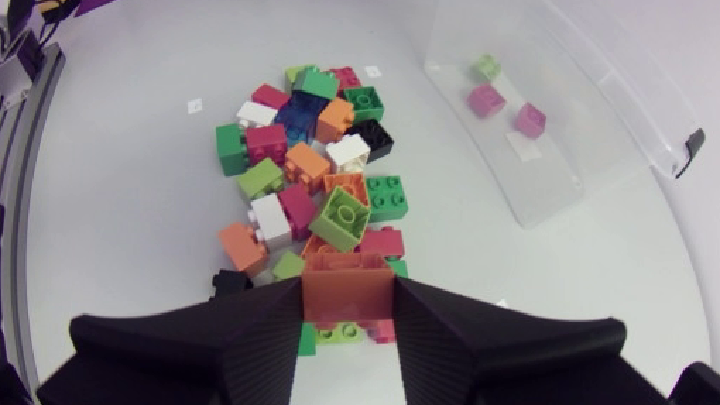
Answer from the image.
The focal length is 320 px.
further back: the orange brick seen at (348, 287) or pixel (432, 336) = orange brick seen at (348, 287)
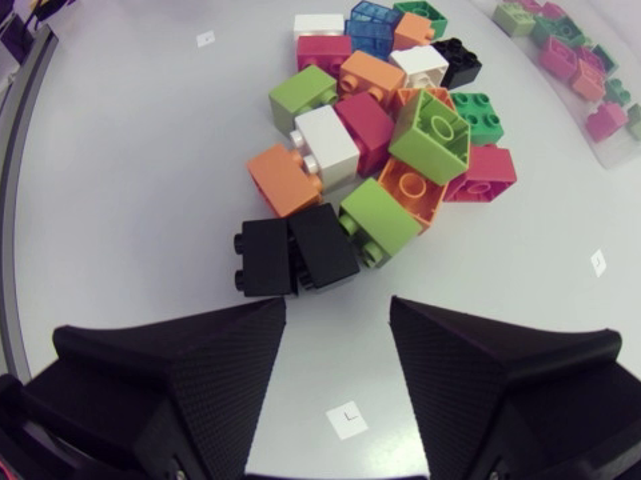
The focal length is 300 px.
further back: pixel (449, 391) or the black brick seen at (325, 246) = black brick seen at (325, 246)
